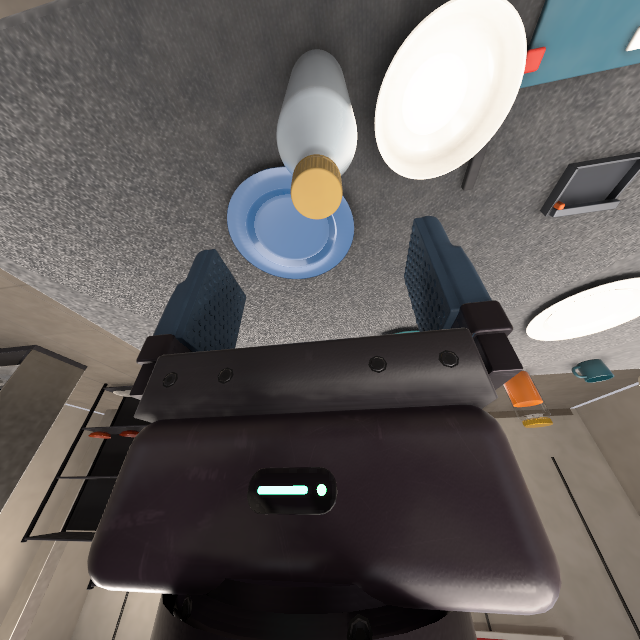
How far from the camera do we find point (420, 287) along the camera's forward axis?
10.4 centimetres

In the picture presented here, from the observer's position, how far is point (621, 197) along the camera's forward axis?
1.379 ft

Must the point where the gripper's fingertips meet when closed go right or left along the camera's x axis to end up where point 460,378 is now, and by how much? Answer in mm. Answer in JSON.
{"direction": "right", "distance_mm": 36}

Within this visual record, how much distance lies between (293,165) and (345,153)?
0.042m

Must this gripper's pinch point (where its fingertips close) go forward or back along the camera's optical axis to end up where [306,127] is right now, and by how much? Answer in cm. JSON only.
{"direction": "forward", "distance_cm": 4.2}

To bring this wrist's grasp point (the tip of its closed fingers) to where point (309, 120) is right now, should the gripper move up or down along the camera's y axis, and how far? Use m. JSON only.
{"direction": "up", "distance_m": 0.113}

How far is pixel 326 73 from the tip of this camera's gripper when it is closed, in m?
0.201

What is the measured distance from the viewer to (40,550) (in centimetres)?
336.3

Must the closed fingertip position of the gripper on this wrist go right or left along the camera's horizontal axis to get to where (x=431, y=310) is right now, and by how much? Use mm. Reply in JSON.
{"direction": "right", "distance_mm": 46}

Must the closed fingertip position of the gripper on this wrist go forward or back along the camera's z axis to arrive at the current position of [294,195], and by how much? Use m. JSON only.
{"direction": "forward", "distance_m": 0.027}

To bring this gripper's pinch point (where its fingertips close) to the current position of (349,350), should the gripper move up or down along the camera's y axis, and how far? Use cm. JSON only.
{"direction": "down", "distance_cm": 3.9}

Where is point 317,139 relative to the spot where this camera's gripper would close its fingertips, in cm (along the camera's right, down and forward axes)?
(0.0, -9.6, 3.9)

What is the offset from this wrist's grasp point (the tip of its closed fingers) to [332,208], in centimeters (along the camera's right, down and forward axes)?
(1.1, -4.6, 3.4)

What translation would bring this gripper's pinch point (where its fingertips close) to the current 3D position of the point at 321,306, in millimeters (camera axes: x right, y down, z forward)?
(6, -8, 544)

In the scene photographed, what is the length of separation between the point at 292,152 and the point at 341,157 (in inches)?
1.46

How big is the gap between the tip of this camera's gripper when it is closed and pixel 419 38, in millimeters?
322

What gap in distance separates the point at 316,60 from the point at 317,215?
0.640ft

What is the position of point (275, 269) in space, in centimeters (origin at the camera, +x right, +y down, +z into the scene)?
(-10.0, -11.4, 53.6)

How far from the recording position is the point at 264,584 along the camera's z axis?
0.042m

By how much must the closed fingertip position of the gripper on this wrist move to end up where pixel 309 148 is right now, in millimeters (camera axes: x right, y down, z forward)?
(-5, -89, 38)
